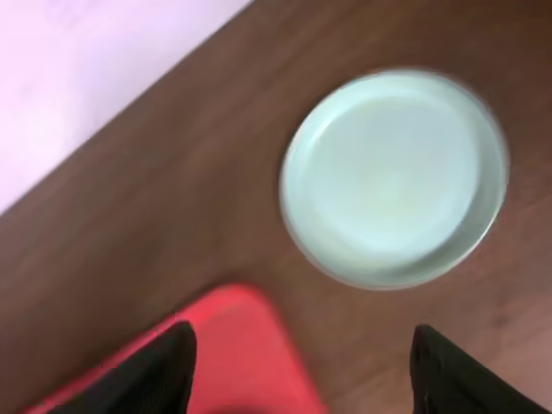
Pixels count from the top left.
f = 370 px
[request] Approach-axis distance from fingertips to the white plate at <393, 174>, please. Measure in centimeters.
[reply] The white plate at <393, 174> is 24.2 centimeters ahead.
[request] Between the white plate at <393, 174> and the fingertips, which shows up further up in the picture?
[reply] The white plate at <393, 174> is further up in the picture.
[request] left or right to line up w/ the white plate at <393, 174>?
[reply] Right, judging by the image.
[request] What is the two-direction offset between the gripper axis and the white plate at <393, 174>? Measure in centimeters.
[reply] The gripper should go 8.1 centimeters right and 4.1 centimeters down.
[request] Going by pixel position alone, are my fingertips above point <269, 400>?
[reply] Yes.
